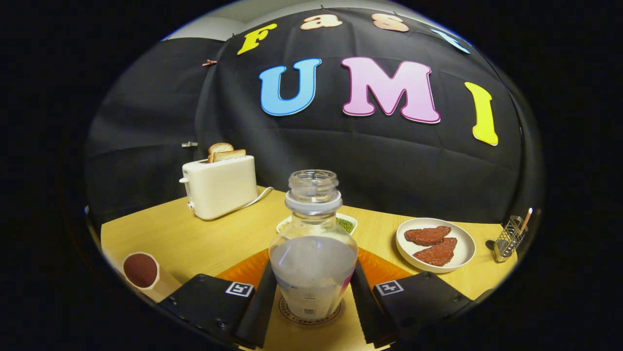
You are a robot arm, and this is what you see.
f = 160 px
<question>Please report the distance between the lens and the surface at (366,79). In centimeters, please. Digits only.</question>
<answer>43.0</answer>
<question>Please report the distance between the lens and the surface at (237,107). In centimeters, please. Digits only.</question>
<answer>66.8</answer>
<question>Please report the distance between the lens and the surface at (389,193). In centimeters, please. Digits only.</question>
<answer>50.3</answer>
